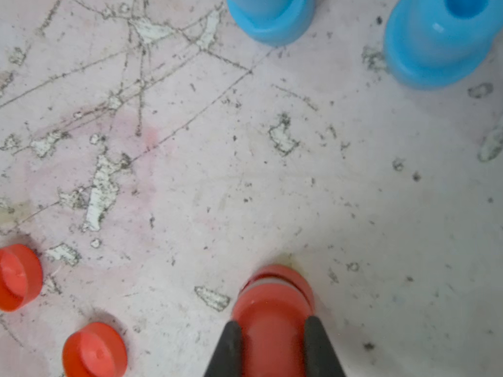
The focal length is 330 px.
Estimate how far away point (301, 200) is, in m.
0.113
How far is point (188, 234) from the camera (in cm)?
12.6
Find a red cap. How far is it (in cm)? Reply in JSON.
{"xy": [13, 276], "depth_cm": 15.0}
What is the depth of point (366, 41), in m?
0.105
